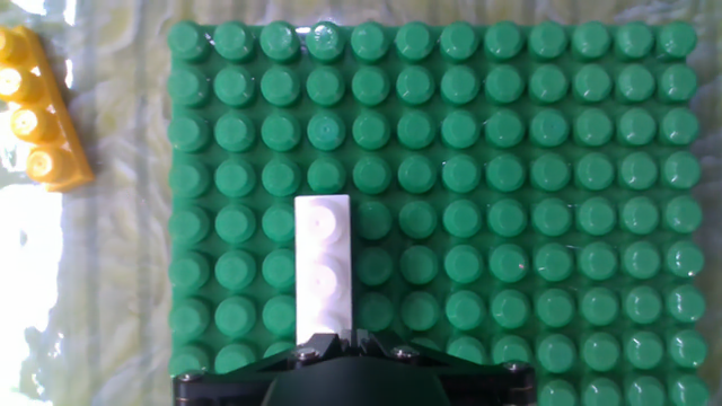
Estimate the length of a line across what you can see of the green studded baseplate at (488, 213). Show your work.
Real size ≈ 36.8 cm
Edge pixels: (172, 213), (700, 214)
Size in the image = √((700 − 172)² + (214 − 213)²) = 528 px
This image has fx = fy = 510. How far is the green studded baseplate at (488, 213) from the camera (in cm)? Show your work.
Distance from the camera = focal length × real size ÷ size in the image = 510 × 36.8 ÷ 528 = 35.5 cm
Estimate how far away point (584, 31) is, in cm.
36.4
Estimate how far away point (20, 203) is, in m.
0.401
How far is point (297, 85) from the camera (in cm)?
35.6
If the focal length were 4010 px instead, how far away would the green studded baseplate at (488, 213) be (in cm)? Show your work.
Distance from the camera = focal length × real size ÷ size in the image = 4010 × 36.8 ÷ 528 = 279.5 cm
